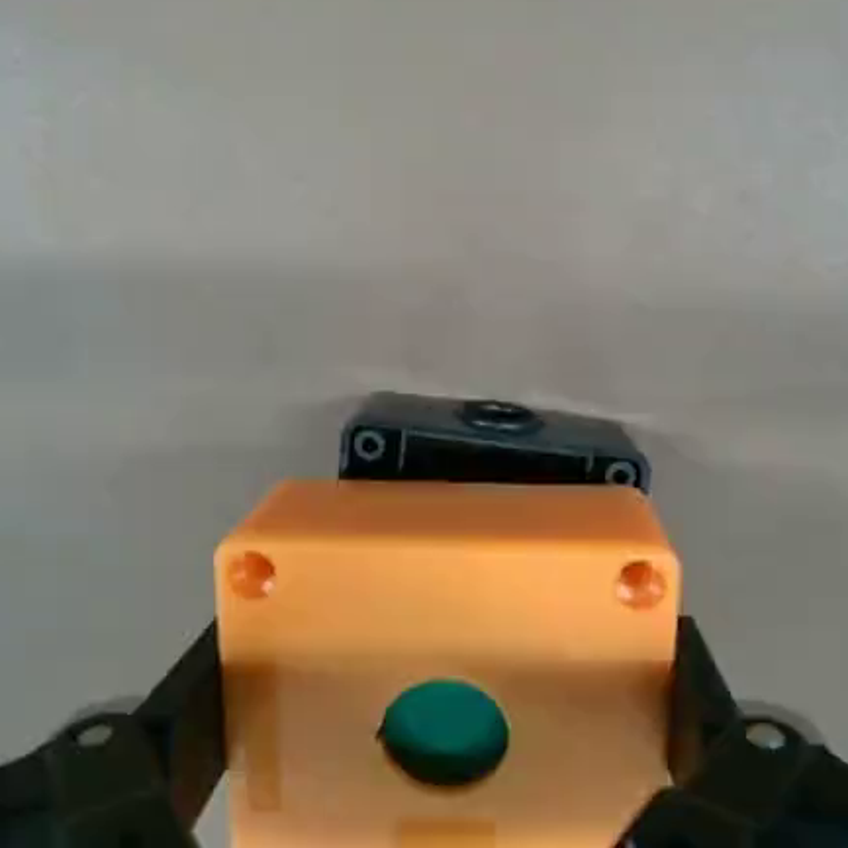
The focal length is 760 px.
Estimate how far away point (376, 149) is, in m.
0.189
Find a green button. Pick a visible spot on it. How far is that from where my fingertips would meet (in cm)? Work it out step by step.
Where the fingertips would meet: pixel (458, 635), depth ~ 15.6 cm
Green button: pixel (445, 731), depth ~ 12.9 cm
Forward = object depth - fingertip depth = 12.9 - 15.6 = -2.7 cm
Right of the fingertips ~ -0.1 cm
Down from the fingertips ~ 0.8 cm
Distance = sqrt(forward**2 + right**2 + down**2) = sqrt((-2.7)**2 + (-0.1)**2 + 0.8**2) = 2.8 cm
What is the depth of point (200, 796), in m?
0.117
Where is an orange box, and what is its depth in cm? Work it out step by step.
Position in the image: (363, 592)
Opposite edges: (224, 664), (670, 664)
Size in pixels = 670 - 224 = 446 px
Real size ~ 7.4 cm
Depth = focal length * real size / size in pixels = 760 * 7.4 / 446 = 12.6 cm
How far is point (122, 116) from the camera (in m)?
0.187
